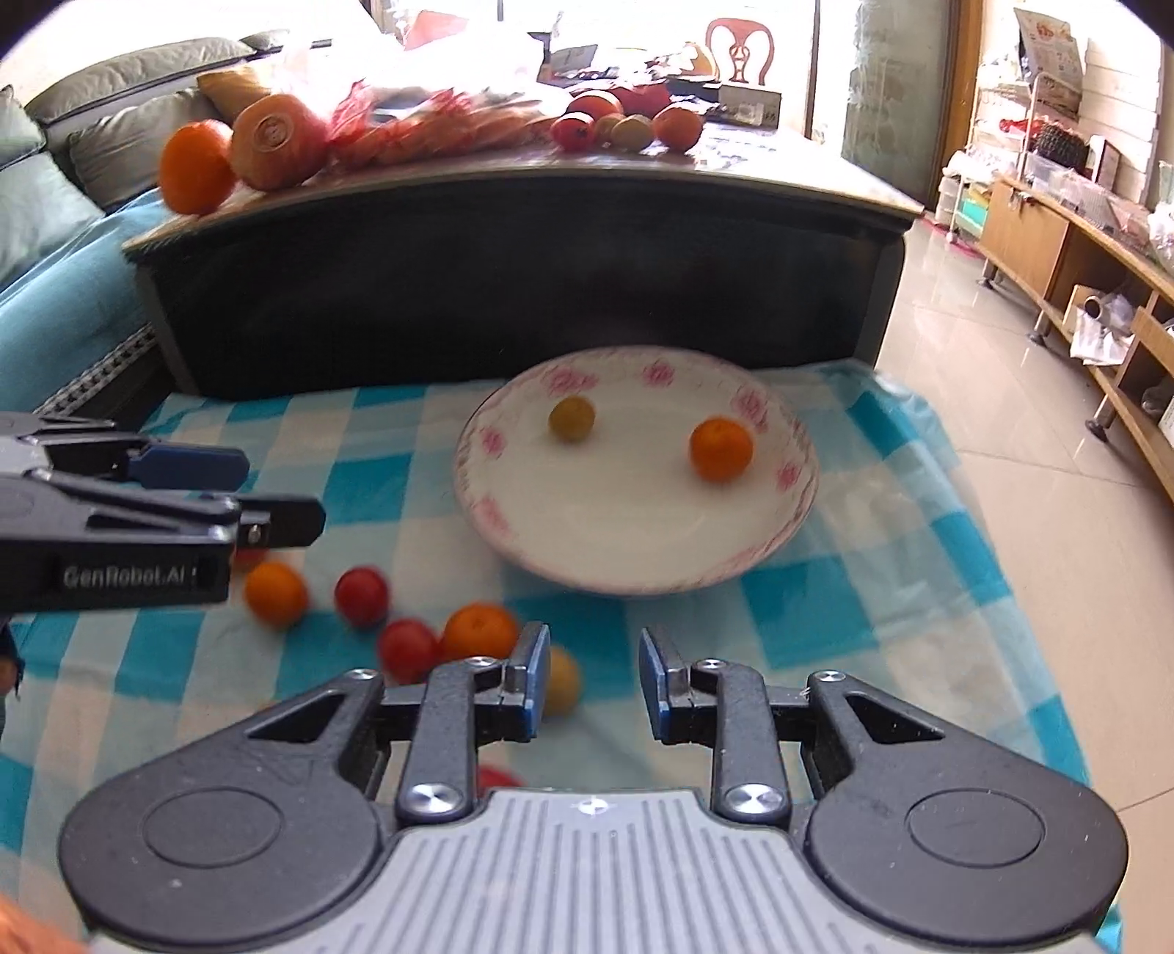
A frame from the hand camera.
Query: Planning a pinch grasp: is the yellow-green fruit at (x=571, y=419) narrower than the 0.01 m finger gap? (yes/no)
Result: No
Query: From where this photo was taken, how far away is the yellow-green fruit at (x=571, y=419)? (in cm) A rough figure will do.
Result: Depth: 30 cm.
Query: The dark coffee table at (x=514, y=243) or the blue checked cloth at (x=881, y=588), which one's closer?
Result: It's the blue checked cloth.
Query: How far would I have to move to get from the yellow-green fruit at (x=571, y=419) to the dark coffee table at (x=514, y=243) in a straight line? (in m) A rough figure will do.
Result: Around 0.12 m, point to point.
